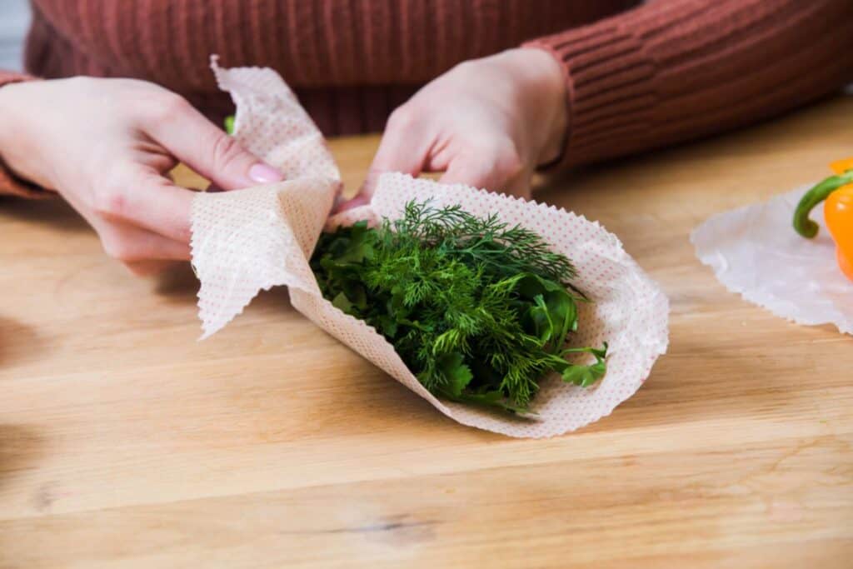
Input: Of point (x=68, y=222) and point (x=226, y=215), which is a longer way from the camera?
Output: point (x=68, y=222)
Input: Distance from camera: which is greater, point (x=399, y=126) or the bunch of fresh herbs seen at (x=460, y=301)?
Output: point (x=399, y=126)
Input: Find the depth of point (x=15, y=359). Use meters.
Output: roughly 0.674 metres
Input: What is the Euclidean distance between point (x=226, y=215) and the bunch of fresh herbs seen at (x=460, y=301), in meters?
Output: roughly 0.119 metres
Input: how far between point (x=68, y=222) and point (x=15, y=359)
Use meters.
Output: roughly 0.158 metres
